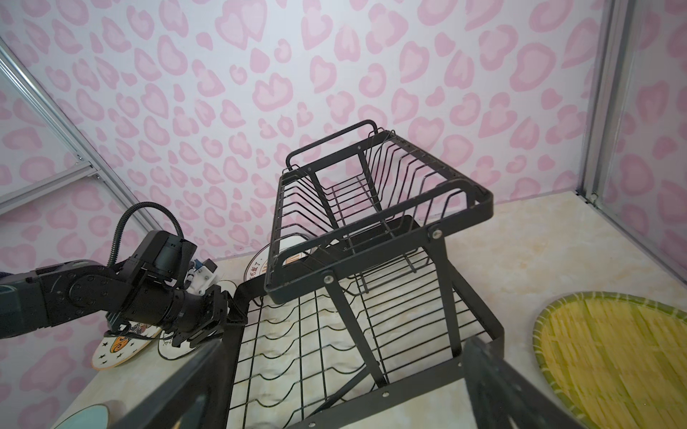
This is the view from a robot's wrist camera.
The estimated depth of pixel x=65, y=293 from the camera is 27.7 cm.
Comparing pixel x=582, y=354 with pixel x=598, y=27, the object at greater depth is pixel x=598, y=27.
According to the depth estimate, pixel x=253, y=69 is 52.3 cm from the camera.
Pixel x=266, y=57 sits 50.7 cm from the camera.
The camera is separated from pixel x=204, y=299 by 42.3 cm.
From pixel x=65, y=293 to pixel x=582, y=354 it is 60.8 cm.
